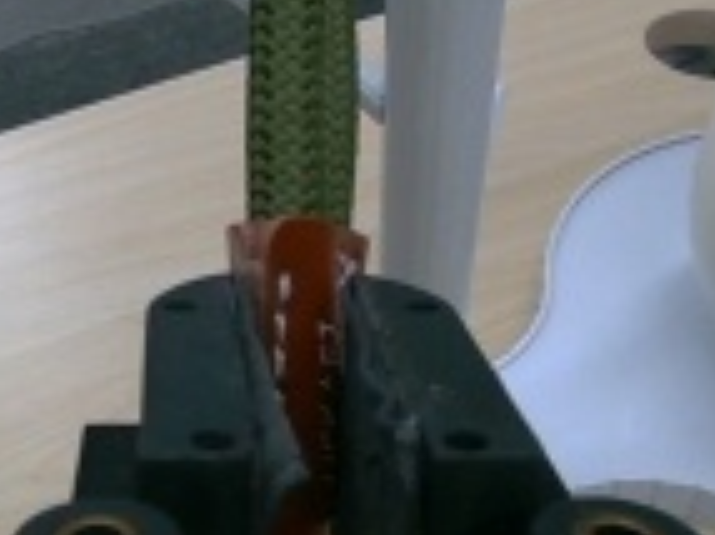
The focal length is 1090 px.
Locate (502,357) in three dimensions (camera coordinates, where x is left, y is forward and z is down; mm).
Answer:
(-41, 330, 27)

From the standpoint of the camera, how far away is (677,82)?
45.3 cm

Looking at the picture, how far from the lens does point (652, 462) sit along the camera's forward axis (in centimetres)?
30.4

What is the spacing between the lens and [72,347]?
0.34 m

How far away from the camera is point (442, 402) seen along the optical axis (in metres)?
0.08

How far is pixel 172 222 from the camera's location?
386 millimetres

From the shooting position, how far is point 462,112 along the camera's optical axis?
211 millimetres

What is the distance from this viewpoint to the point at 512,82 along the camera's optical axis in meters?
0.45

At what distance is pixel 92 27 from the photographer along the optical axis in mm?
1653

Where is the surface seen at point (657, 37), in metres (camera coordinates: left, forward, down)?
(-0.123, 0.478, -0.096)

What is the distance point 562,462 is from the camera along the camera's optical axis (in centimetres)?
30.3

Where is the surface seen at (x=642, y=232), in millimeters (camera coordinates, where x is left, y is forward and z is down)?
(-92, 373, -11)
